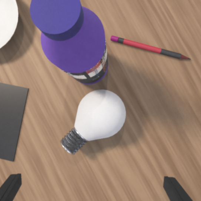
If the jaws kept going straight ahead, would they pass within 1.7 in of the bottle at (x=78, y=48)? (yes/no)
no
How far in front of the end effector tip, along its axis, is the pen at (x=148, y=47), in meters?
~0.180 m
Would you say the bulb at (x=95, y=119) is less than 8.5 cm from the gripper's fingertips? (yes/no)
no
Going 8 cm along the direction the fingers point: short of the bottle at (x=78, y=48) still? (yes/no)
no
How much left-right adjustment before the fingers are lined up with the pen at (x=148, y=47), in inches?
right 2.9 in
